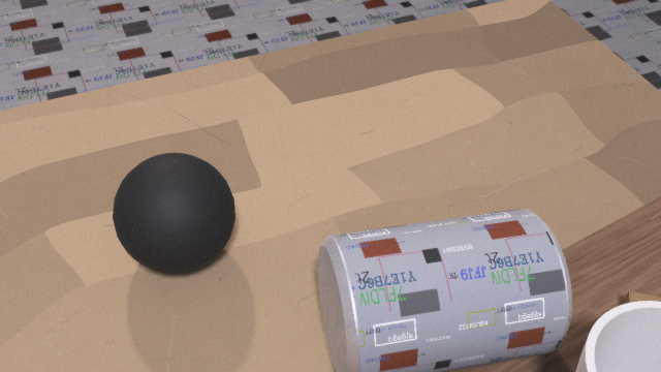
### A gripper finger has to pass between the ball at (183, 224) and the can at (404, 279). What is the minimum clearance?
approximately 5.4 centimetres

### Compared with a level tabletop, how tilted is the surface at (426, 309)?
approximately 45°

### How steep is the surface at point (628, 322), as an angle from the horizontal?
approximately 87°

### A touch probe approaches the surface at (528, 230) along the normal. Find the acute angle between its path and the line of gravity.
approximately 4°

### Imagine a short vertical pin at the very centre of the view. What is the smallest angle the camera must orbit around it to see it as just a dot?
approximately 46°

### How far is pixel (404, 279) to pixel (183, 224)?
approximately 12.1 centimetres

